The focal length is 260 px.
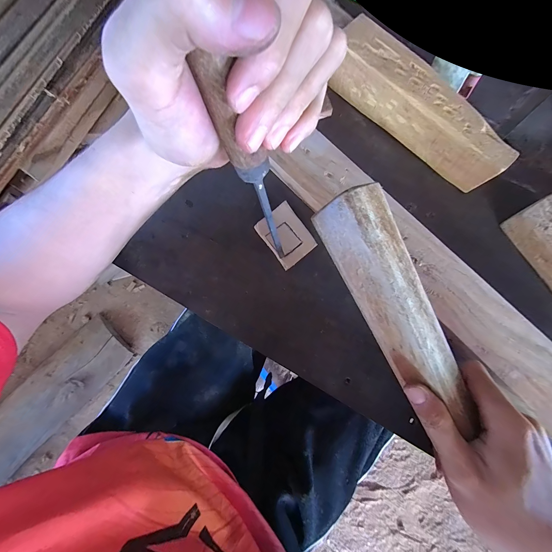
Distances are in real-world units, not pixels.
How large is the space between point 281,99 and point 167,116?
0.157ft

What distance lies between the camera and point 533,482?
0.163 metres

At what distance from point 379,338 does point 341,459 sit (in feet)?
0.864

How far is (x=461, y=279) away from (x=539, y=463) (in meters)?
0.142

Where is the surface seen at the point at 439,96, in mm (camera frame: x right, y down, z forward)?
(156, -171, 251)

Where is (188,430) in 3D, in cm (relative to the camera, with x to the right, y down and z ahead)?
(-12.7, 22.4, 38.2)

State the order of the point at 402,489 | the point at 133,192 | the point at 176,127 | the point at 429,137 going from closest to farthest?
the point at 176,127, the point at 133,192, the point at 429,137, the point at 402,489

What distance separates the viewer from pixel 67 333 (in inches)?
39.42

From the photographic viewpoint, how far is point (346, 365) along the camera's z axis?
0.261 m

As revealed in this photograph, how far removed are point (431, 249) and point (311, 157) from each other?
15.0 cm

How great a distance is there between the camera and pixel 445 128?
24.7 centimetres

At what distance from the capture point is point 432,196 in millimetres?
288

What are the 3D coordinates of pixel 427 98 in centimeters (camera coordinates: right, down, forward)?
(14.5, -16.8, 25.0)

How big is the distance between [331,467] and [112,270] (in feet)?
3.326

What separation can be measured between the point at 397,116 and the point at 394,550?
1223mm

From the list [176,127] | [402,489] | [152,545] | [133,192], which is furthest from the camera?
[402,489]

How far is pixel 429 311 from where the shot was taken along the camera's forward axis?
205mm

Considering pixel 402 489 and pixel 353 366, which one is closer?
pixel 353 366

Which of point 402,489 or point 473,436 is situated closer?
point 473,436

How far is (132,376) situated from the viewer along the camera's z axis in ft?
1.374

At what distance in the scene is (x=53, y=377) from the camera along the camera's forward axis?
924mm

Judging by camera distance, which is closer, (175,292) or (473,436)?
(473,436)

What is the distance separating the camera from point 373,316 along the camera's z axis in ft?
0.694
